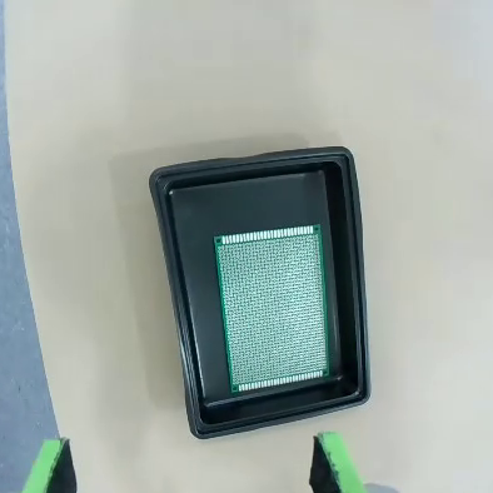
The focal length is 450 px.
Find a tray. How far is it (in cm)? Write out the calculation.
Pixel: (182, 300)
Opposite edges: (172, 304), (363, 273)
Apparent size = √((363 − 172)² + (304 − 273)²) = 193 px
Actual size ≈ 13.4 cm
Distance from the camera = focal length × actual size / apparent size = 450 × 13.4 / 193 = 31.2 cm
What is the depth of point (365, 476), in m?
0.38
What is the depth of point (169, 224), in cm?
28.1
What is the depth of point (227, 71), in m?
0.29
